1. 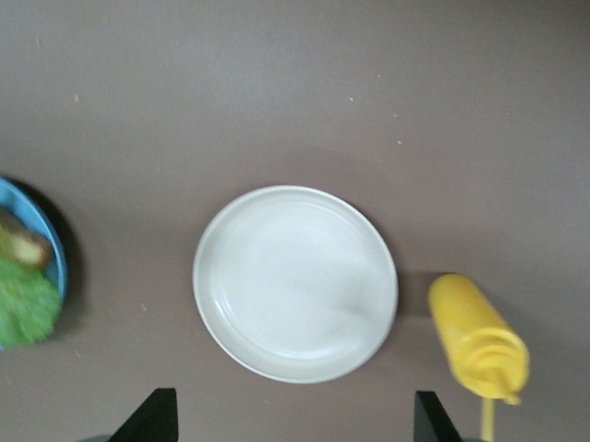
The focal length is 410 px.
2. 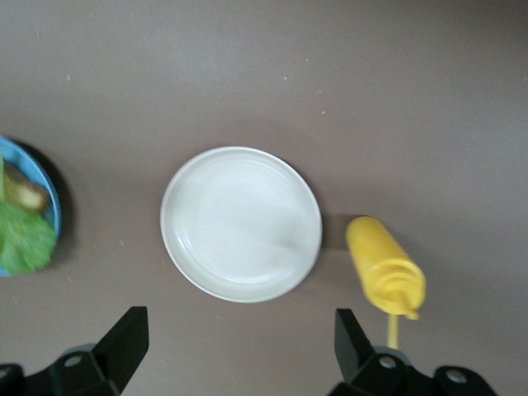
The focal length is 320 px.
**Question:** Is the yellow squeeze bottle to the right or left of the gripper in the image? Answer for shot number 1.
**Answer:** Right.

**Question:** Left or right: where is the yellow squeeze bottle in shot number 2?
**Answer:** Right.

